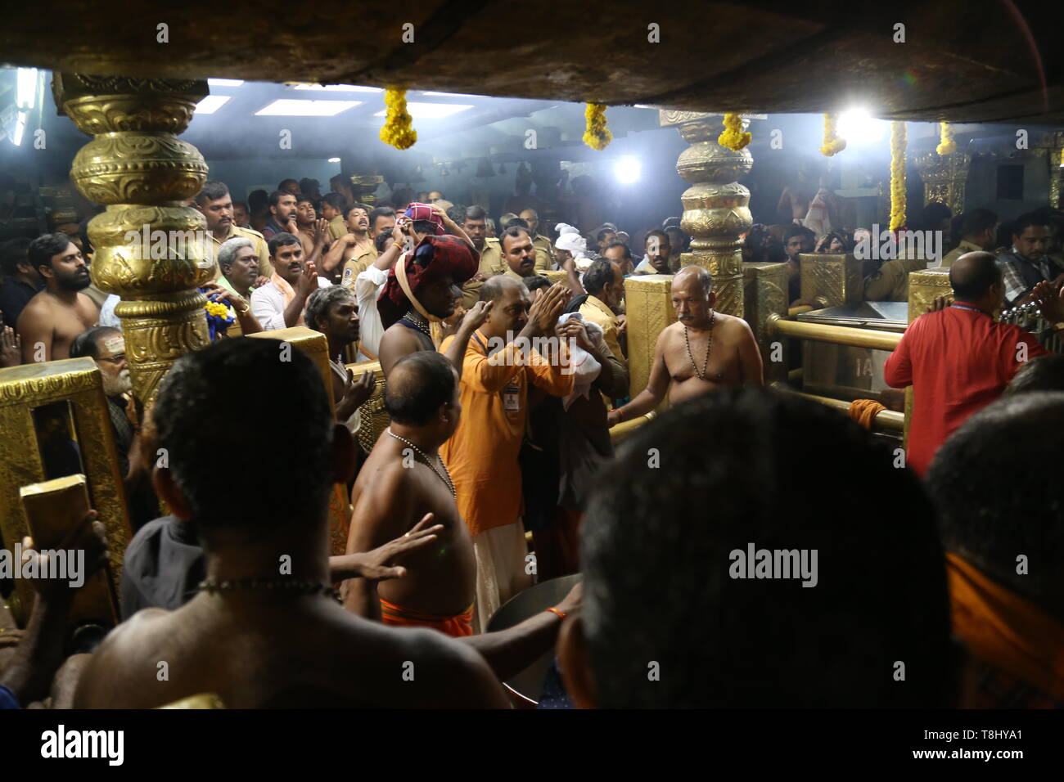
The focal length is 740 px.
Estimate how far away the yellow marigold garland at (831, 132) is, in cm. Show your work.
Opposite edges: (834, 114), (828, 157)
Real size ≈ 30.4 cm
Size in the image = √((834 - 828)² + (157 - 114)²) = 43 px
Depth = focal length × real size / size in the image = 740 × 30.4 / 43 = 523.2 cm
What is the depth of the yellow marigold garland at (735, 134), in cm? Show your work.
Opposite edges: (734, 113), (734, 151)
Real size ≈ 20.0 cm
Size in the image = 151 - 113 = 38 px
Depth = focal length × real size / size in the image = 740 × 20.0 / 38 = 389.5 cm
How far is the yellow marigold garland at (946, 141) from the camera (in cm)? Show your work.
Opposite edges: (946, 122), (942, 156)
Real size ≈ 30.0 cm
Size in the image = √((946 - 942)² + (156 - 122)²) = 34 px
Depth = focal length × real size / size in the image = 740 × 30.0 / 34 = 652.9 cm
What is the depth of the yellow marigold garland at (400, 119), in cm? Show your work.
Opposite edges: (398, 89), (398, 149)
Real size ≈ 20.1 cm
Size in the image = 149 - 89 = 60 px
Depth = focal length × real size / size in the image = 740 × 20.1 / 60 = 247.9 cm
